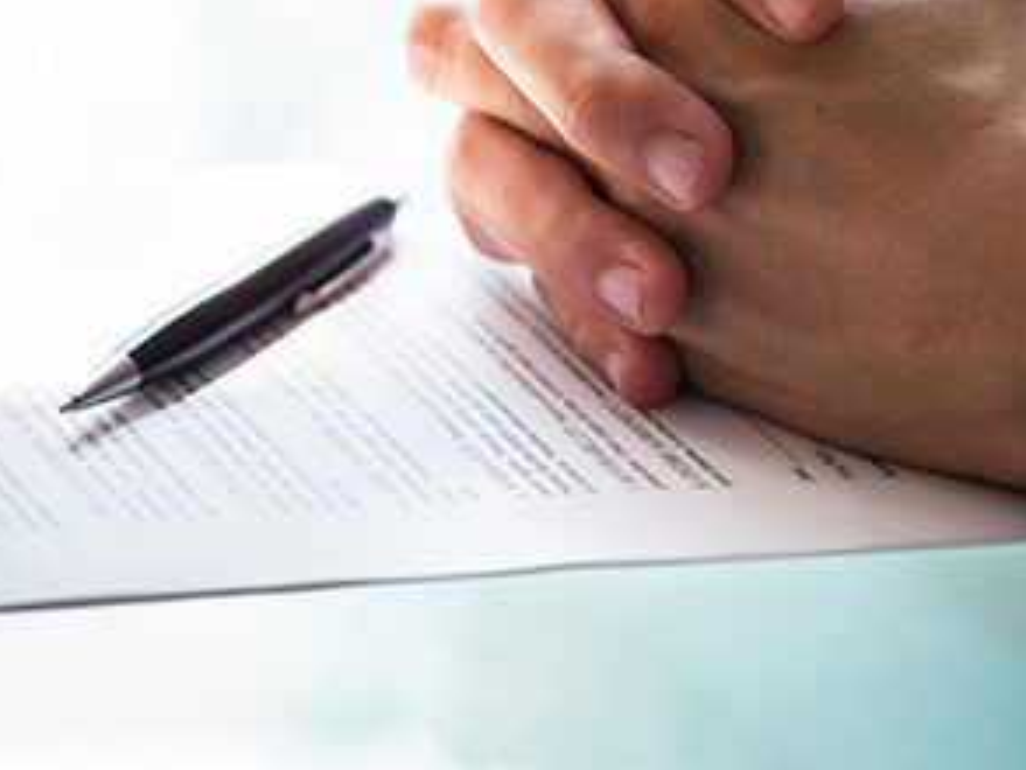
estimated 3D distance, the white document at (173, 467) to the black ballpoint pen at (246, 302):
2.3 in
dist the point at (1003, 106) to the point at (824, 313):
2.0 in
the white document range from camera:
26.0 in
